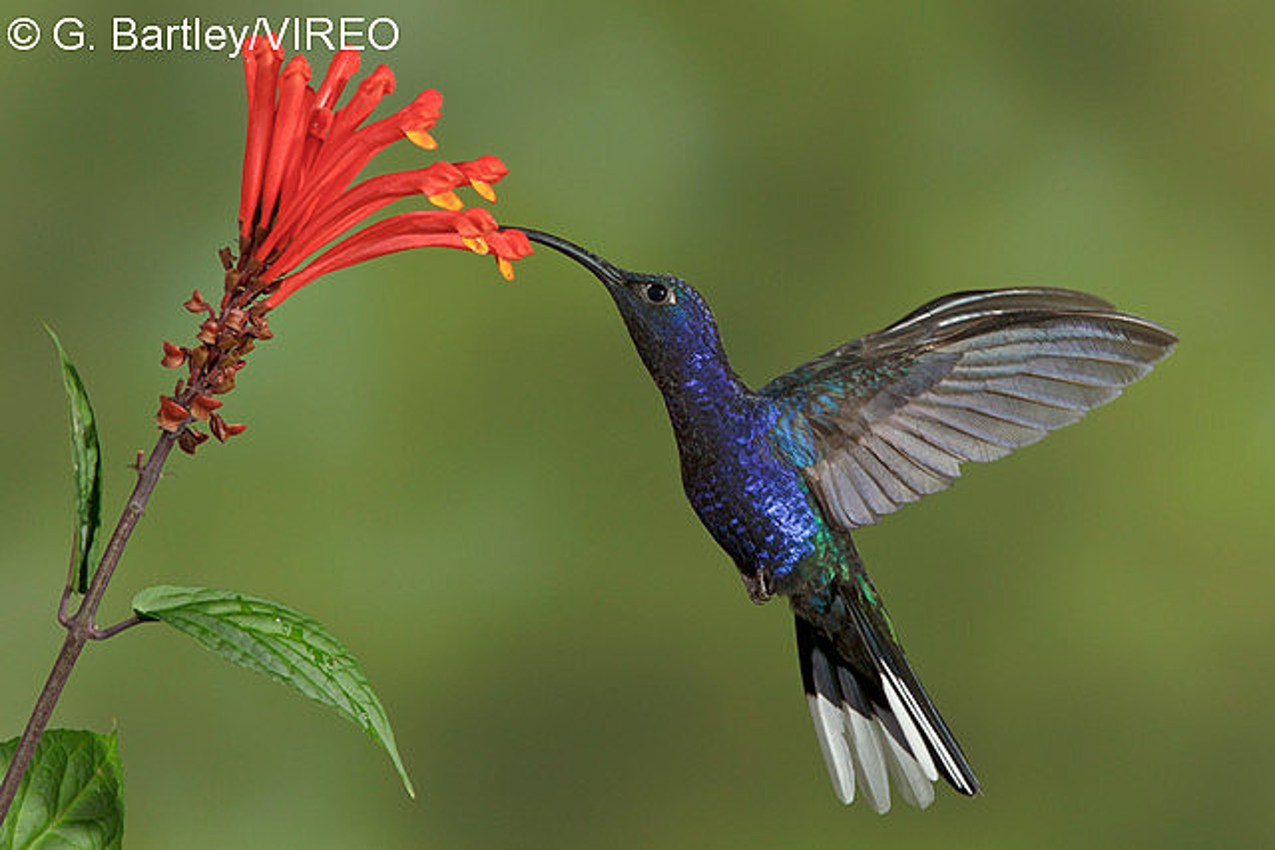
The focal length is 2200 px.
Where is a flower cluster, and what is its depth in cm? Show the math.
Position in the image: (321, 213)
Opposite edges: (158, 417), (429, 90)
Apparent size = sqrt((429 - 158)^2 + (417 - 90)^2) = 425 px
Actual size ≈ 7.9 cm
Distance = focal length * actual size / apparent size = 2200 * 7.9 / 425 = 40.9 cm
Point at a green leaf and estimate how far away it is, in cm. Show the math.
Position in the image: (275, 651)
Opposite edges: (148, 588), (415, 791)
Apparent size = sqrt((415 - 148)^2 + (791 - 588)^2) = 335 px
Actual size ≈ 5.8 cm
Distance = focal length * actual size / apparent size = 2200 * 5.8 / 335 = 38.1 cm
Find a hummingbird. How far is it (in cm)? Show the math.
Position in the image: (867, 472)
Opposite edges: (837, 795), (903, 317)
Apparent size = sqrt((903 - 837)^2 + (795 - 317)^2) = 483 px
Actual size ≈ 11.6 cm
Distance = focal length * actual size / apparent size = 2200 * 11.6 / 483 = 52.8 cm
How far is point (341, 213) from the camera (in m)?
0.42
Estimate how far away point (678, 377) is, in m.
0.50
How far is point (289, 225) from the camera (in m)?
0.41
